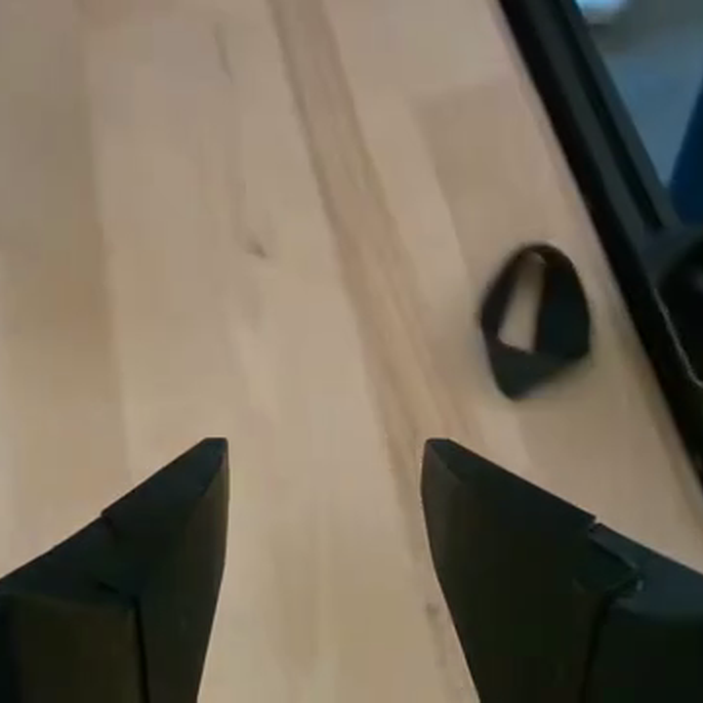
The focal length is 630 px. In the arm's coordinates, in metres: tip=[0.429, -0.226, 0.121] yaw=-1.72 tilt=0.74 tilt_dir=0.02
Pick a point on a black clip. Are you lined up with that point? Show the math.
Black clip: pixel (537, 321)
Spot straight below the gripper: (349, 538)
Error right in the picture ≈ 0.071 m
Error up in the picture ≈ 0.073 m
Picture right, in the arm's axes = (cos(yaw), sin(yaw)) = (cos(-1.72), sin(-1.72)) = (-0.149, -0.989)
Picture up, in the arm's axes = (-sin(yaw), cos(yaw)) = (0.989, -0.149)
Move = error right × picture right + error up × picture up = 0.071 × (-0.149, -0.989) + 0.073 × (0.989, -0.149) = (0.062, -0.081) m
New position = tip + move = (0.429, -0.226) + (0.062, -0.081) = (0.491, -0.307) m
Distance to move = √(0.062² + (-0.081)²) = 0.102 m
Lined up (within 0.02 m)? 0.102 ≥ 0.02, so no
